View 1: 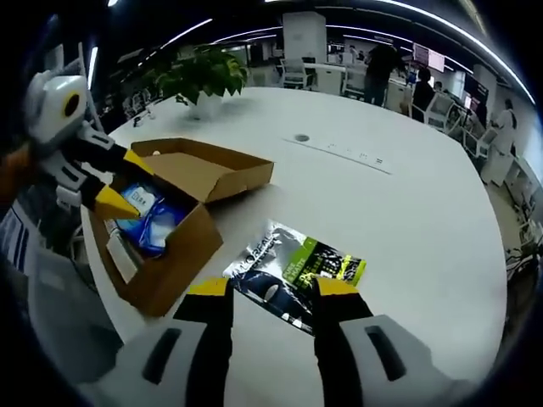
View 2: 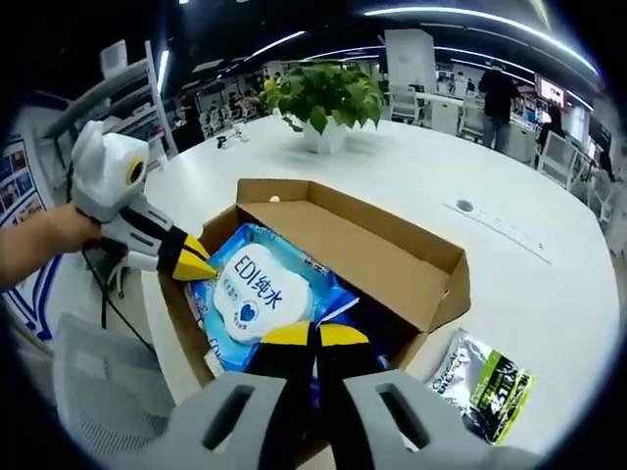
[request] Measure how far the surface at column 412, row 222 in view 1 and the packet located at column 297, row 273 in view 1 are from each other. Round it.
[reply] approximately 23 cm
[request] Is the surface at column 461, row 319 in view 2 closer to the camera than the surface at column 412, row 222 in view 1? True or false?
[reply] true
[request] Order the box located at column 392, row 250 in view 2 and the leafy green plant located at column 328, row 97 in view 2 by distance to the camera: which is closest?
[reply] the box
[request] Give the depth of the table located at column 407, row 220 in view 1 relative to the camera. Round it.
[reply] approximately 25 cm
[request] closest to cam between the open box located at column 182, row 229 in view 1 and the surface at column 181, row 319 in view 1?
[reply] the surface at column 181, row 319 in view 1
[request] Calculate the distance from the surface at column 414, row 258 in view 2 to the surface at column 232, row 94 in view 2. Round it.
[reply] approximately 665 cm
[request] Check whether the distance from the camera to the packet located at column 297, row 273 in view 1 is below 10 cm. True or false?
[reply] false
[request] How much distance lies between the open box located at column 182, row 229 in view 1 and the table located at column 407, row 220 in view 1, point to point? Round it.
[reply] approximately 35 cm
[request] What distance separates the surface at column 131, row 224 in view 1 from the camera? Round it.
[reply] approximately 26 cm
